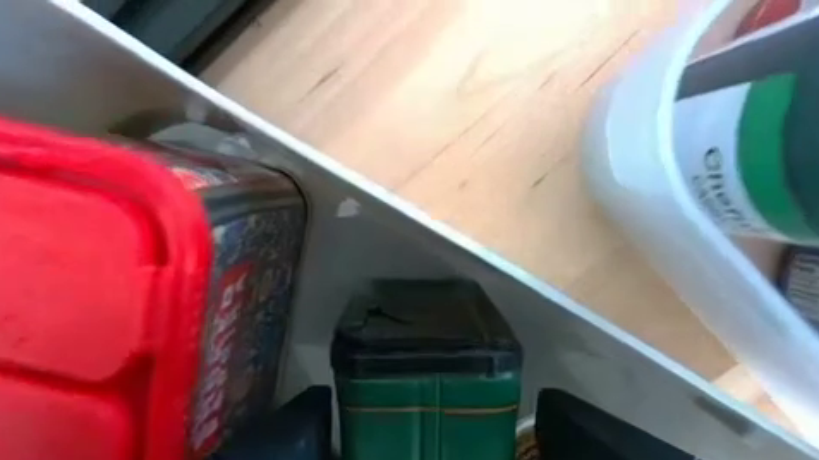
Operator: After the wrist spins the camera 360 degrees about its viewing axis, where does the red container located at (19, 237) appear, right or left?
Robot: left
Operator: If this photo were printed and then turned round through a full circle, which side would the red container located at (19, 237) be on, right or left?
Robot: left
